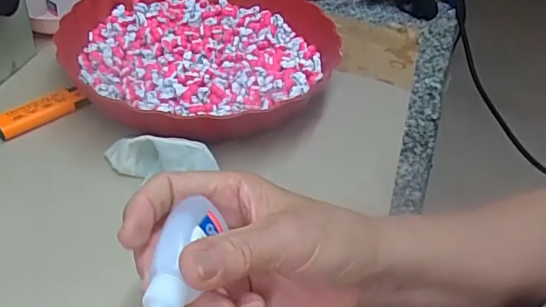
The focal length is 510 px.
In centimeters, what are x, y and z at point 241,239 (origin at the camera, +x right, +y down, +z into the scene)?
(-1.4, 3.7, 22.4)

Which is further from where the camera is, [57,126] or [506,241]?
[57,126]

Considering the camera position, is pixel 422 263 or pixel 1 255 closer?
pixel 422 263

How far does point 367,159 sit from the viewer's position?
0.477 m

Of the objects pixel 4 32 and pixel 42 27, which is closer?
pixel 4 32

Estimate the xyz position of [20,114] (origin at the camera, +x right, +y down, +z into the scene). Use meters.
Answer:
(-0.205, -0.032, 0.402)

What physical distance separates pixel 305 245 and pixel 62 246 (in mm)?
183

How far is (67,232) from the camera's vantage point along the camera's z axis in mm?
345

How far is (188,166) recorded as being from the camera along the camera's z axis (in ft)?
1.202

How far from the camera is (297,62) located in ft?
1.524

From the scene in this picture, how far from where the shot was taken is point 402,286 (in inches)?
11.15

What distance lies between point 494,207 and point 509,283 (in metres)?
0.062

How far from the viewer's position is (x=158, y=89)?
0.444 m

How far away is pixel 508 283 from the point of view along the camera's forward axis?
12.12 inches

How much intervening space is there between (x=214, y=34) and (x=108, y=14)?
0.108 m

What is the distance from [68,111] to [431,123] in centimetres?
32.8

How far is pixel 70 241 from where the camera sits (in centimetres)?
33.7

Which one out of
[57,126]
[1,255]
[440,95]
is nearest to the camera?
[1,255]

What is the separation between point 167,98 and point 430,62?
0.303 meters

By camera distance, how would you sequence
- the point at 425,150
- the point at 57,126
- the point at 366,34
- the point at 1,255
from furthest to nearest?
the point at 366,34
the point at 425,150
the point at 57,126
the point at 1,255

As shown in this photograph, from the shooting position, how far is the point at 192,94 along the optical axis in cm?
42.7

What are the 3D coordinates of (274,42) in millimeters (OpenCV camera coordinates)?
(2, -113, 520)

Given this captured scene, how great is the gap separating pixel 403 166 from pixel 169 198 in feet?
0.818
